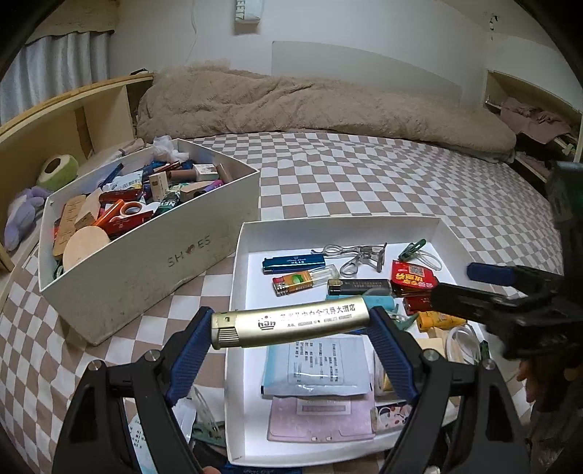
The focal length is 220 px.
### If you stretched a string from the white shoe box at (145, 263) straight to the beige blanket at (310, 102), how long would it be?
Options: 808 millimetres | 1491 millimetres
808 millimetres

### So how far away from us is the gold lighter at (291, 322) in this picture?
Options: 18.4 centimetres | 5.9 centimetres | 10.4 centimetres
10.4 centimetres

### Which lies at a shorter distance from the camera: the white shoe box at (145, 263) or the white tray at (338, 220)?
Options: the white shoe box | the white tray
the white shoe box

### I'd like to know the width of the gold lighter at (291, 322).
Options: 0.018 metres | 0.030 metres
0.018 metres

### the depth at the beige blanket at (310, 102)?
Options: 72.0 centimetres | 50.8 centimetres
72.0 centimetres

